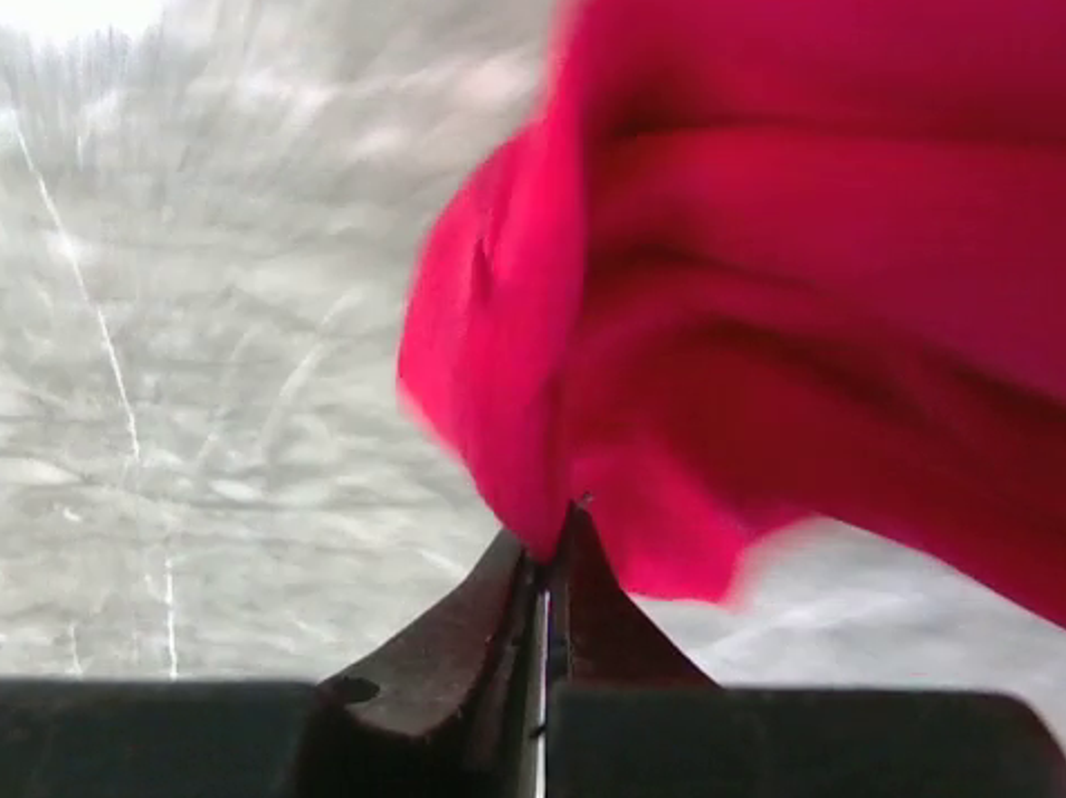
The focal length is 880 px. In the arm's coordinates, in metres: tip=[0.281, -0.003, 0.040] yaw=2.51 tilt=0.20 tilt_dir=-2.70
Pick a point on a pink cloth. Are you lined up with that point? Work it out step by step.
Pink cloth: at (874, 226)
Spot straight below the gripper: (547, 476)
Offset right in the picture ≈ 0.056 m
Offset up in the picture ≈ 0.041 m
Picture right, in the arm's axes = (cos(yaw), sin(yaw)) = (cos(2.51), sin(2.51)) = (-0.807, 0.590)
Picture up, in the arm's axes = (-sin(yaw), cos(yaw)) = (-0.590, -0.807)
Move = offset right × picture right + offset up × picture up = 0.056 × (-0.807, 0.590) + 0.041 × (-0.590, -0.807) = (-0.069, 0.000) m
New position = tip + move = (0.281, -0.003) + (-0.069, 0.000) = (0.212, -0.003) m
Distance to move = √((-0.069)² + 0.000²) = 0.069 m
Lined up (within 0.02 m)? 0.069 ≥ 0.02, so no
